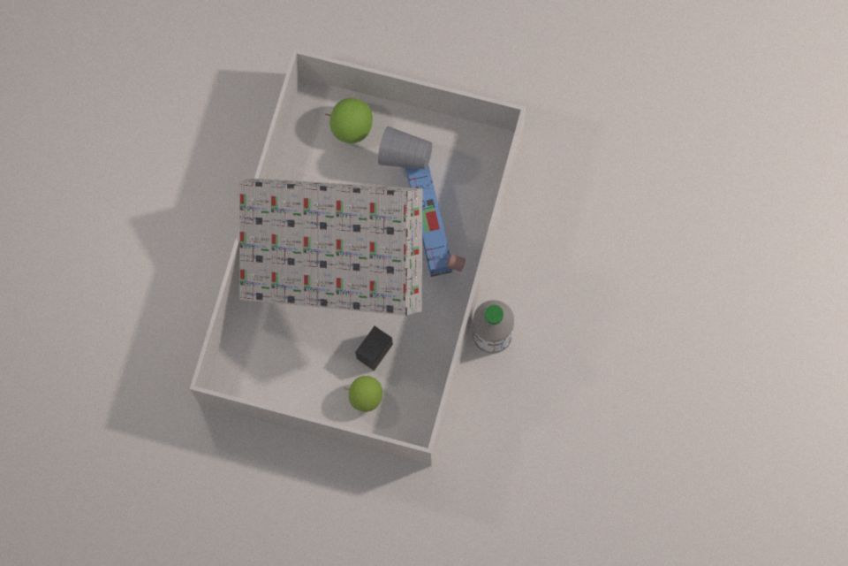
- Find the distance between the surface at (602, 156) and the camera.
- 11.2 ft
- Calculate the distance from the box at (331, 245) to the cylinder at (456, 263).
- 0.8 ft
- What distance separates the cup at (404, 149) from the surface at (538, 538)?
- 2.2 ft
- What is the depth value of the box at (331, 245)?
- 10.4 ft
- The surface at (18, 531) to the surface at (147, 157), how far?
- 2.2 ft
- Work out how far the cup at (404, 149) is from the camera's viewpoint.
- 10.9 ft
